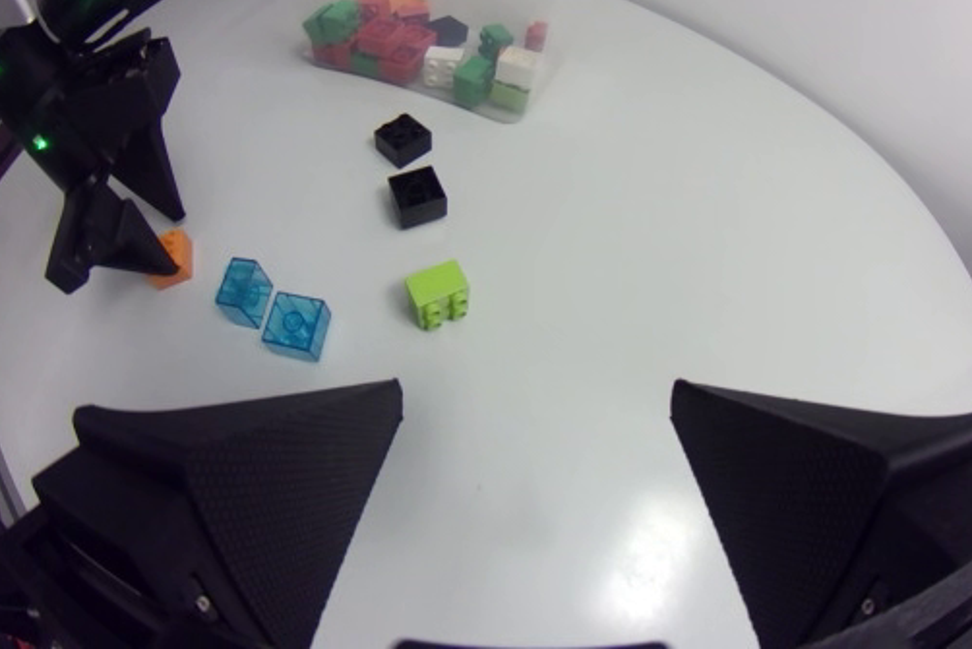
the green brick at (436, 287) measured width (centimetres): 3.3
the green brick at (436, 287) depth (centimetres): 23.3
